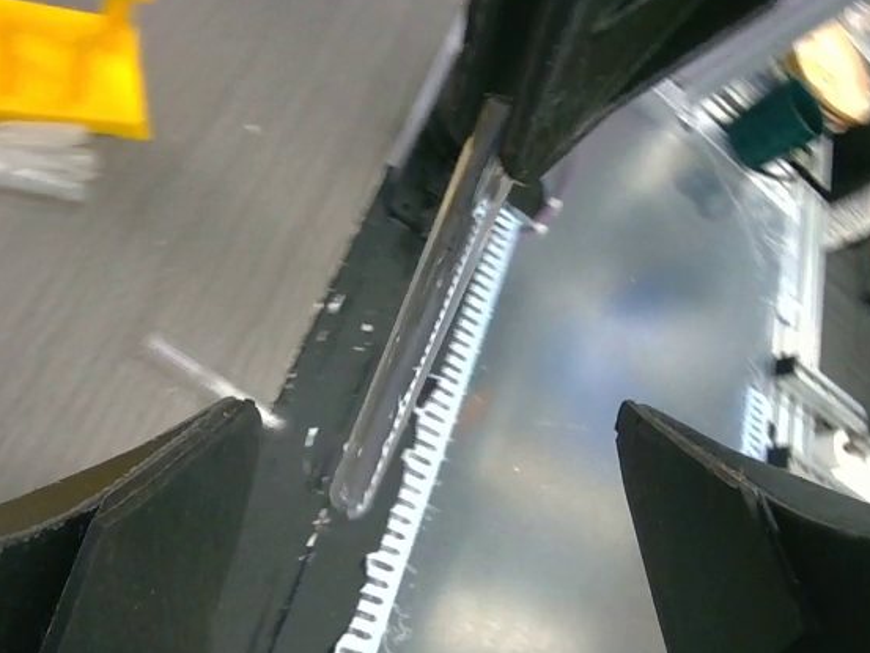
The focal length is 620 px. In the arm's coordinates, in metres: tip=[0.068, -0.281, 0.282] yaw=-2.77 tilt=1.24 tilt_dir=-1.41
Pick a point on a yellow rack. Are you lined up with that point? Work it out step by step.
Yellow rack: pixel (25, 60)
Spot straight below the gripper: (213, 482)
Gap right in the picture ≈ -0.133 m
Gap up in the picture ≈ 0.232 m
Picture right, in the arm's axes = (cos(yaw), sin(yaw)) = (cos(-2.77), sin(-2.77)) = (-0.932, -0.363)
Picture up, in the arm's axes = (-sin(yaw), cos(yaw)) = (0.363, -0.932)
Move = gap right × picture right + gap up × picture up = -0.133 × (-0.932, -0.363) + 0.232 × (0.363, -0.932) = (0.208, -0.168) m
Goal = tip + move = (0.068, -0.281) + (0.208, -0.168) = (0.276, -0.449) m
Distance to move = √(0.208² + (-0.168)²) = 0.267 m
Lined up (within 0.02 m)? 0.267 ≥ 0.02, so no
